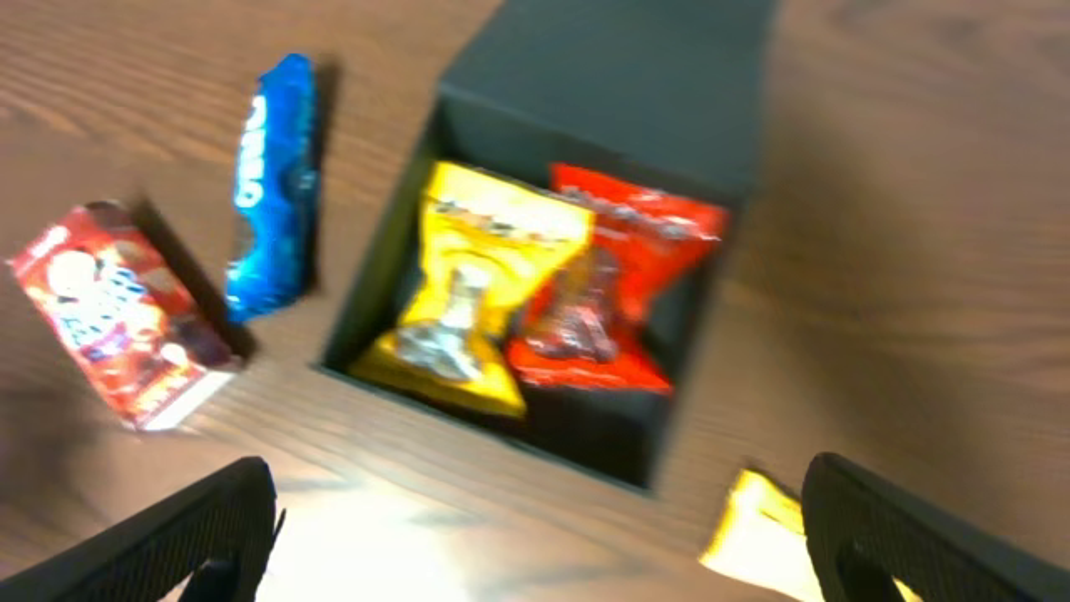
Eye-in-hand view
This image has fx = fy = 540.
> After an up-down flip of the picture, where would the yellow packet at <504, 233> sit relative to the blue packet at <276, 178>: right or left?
right
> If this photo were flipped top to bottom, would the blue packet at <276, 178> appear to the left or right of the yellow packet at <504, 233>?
left
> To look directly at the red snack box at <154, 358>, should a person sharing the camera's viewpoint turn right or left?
left
